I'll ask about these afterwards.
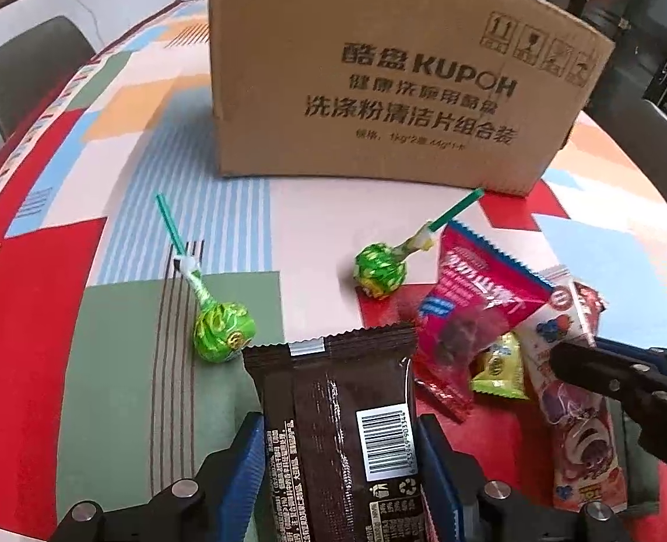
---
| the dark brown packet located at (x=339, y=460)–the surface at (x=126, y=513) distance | 2.6 inches |
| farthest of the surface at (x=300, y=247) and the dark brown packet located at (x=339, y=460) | the surface at (x=300, y=247) |
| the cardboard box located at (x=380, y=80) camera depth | 6.9 inches |
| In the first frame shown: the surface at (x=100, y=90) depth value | 12.9 inches |
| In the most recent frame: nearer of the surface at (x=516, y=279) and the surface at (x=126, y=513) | the surface at (x=126, y=513) |
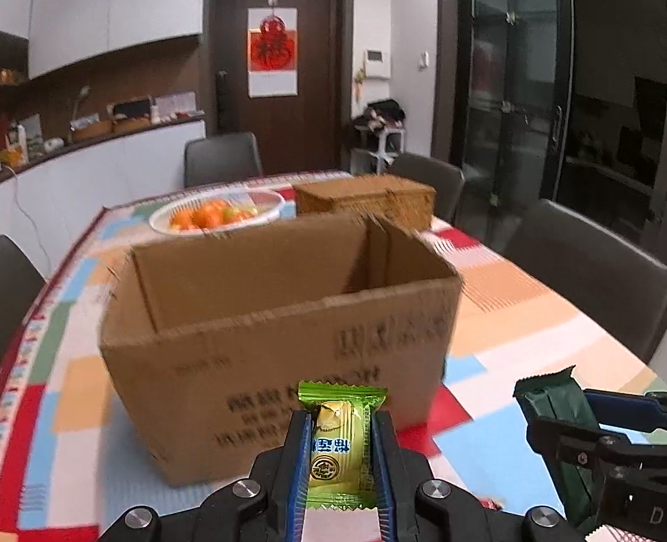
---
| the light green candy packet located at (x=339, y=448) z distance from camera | 4.2 inches |
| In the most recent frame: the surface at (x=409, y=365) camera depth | 9.5 inches |
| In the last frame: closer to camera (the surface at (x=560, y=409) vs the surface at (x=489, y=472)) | the surface at (x=560, y=409) |
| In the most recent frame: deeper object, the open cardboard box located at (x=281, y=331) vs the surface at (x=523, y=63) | the surface at (x=523, y=63) |
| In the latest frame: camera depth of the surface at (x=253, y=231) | 12.3 inches |
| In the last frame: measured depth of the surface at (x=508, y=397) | 12.6 inches |
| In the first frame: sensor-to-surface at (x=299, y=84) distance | 6.8 inches |
